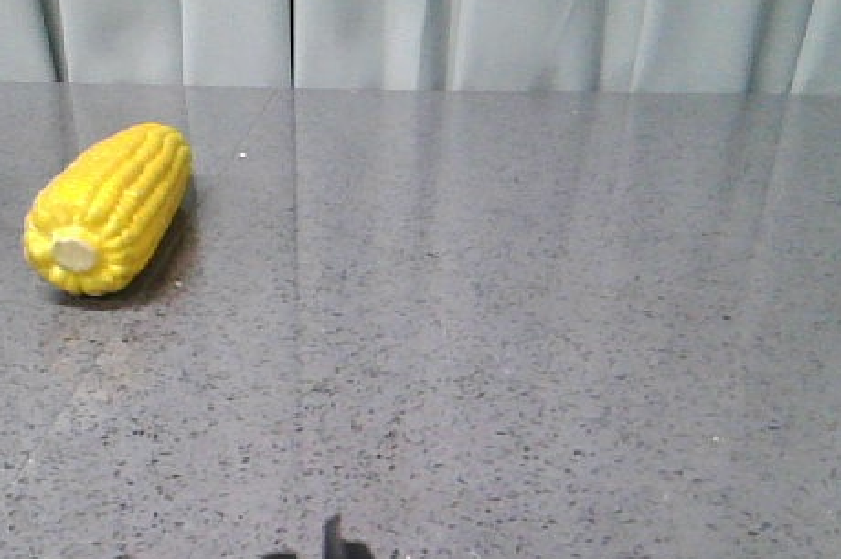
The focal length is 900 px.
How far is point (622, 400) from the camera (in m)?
0.300
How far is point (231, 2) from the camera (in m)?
0.713
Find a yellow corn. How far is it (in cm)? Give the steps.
Pixel: (97, 220)
Opposite edges: (56, 175), (163, 232)
Size in the image = sqrt((163 - 56)^2 + (232 - 175)^2) = 121 px
Real size ≈ 4.8 cm
Depth = focal length * real size / size in the image = 900 * 4.8 / 121 = 35.7 cm
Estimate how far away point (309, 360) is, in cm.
32.8
